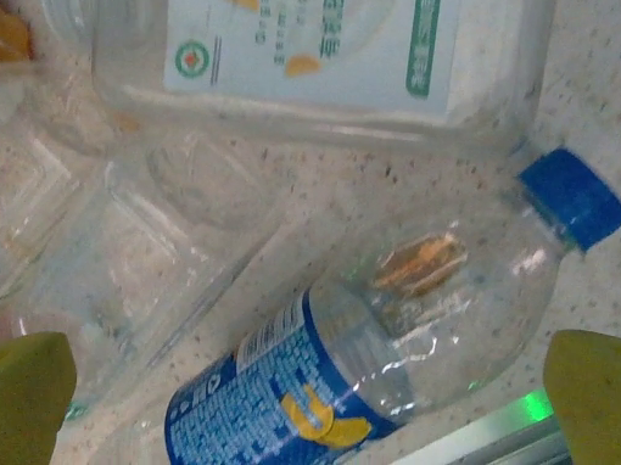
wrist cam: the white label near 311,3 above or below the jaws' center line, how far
2.2in up.
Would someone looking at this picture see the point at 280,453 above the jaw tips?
No.
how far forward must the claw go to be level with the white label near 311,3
That'd be 3.0in.
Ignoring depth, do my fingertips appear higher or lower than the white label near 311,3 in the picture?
In the picture, the fingertips appear lower than the white label near 311,3.
